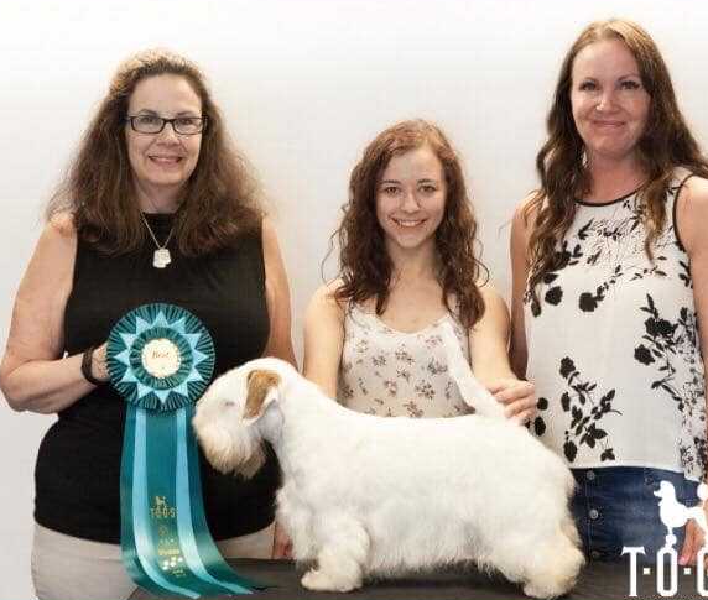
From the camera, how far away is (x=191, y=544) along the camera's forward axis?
6.92 ft

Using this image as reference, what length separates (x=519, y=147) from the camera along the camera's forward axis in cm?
285

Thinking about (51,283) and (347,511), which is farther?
(51,283)

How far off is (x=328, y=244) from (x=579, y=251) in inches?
37.2

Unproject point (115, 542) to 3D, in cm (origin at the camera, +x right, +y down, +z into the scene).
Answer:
(-54, 55, 222)

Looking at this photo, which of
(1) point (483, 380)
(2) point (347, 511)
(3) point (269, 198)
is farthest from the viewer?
(3) point (269, 198)

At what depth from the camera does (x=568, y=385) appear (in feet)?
6.90

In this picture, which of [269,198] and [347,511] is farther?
[269,198]

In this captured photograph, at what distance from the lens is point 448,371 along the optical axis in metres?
2.15

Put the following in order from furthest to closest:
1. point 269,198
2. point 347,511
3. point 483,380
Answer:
point 269,198 → point 483,380 → point 347,511

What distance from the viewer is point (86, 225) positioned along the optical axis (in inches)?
91.2

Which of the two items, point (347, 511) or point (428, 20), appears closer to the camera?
point (347, 511)

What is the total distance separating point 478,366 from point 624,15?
124cm

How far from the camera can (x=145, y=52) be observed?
2.36m

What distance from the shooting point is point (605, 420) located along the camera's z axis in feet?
6.73

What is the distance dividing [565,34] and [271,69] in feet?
2.83

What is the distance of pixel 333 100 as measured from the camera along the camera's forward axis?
2.88 meters

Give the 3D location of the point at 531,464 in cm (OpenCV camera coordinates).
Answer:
(33, 30, 179)

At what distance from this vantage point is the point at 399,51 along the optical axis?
2848mm

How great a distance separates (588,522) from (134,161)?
4.34ft

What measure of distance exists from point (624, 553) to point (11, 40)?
225cm

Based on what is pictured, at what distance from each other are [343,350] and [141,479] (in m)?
0.53

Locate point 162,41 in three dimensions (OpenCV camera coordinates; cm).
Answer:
(-57, -77, 290)
